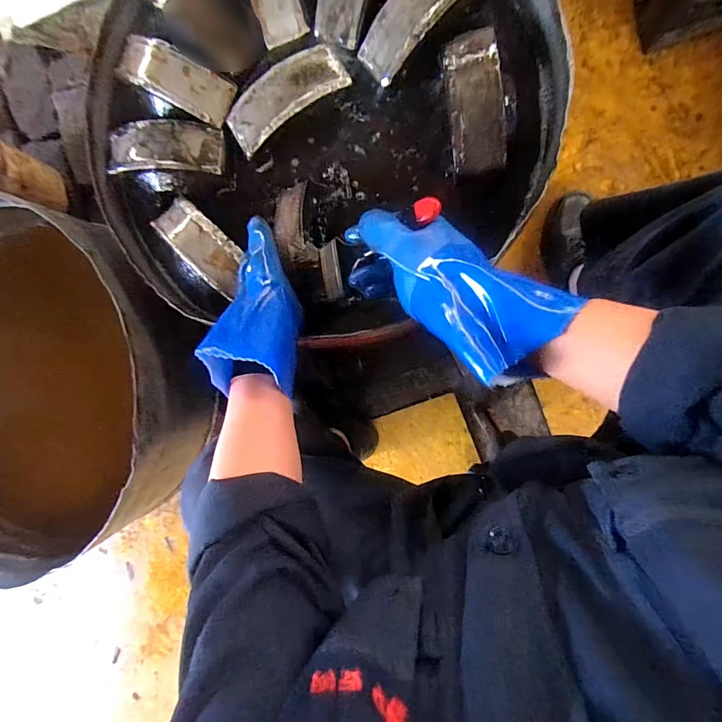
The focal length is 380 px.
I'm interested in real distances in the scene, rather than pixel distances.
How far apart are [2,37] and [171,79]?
787mm

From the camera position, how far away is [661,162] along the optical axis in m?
0.72

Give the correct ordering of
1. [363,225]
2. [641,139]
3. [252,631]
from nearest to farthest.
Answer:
[252,631] → [363,225] → [641,139]

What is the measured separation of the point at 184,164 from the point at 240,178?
0.07m

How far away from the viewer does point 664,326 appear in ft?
0.78

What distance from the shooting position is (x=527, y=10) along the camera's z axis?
1.490 feet

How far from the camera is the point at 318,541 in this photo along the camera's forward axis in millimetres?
337

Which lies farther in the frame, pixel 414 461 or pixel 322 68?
pixel 414 461

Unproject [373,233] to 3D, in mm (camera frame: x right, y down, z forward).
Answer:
(11, -119, 359)

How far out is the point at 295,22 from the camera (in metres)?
0.47

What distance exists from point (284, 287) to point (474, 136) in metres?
0.27

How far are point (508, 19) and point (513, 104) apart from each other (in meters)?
0.15

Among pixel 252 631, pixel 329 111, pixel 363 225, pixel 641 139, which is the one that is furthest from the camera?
pixel 641 139

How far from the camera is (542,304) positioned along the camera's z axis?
0.29 meters

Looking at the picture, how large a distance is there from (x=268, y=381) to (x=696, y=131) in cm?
92.2

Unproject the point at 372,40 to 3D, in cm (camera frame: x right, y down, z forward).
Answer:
(1.4, -37.9, 45.4)

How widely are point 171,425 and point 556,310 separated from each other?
20.41 inches

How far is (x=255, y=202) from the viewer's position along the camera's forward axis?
1.706 ft

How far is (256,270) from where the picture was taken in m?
0.42

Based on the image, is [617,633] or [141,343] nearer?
[617,633]

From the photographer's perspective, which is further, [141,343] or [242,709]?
[141,343]

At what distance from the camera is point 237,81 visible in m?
0.49

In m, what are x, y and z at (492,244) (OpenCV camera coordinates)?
(0.171, -0.151, 0.499)
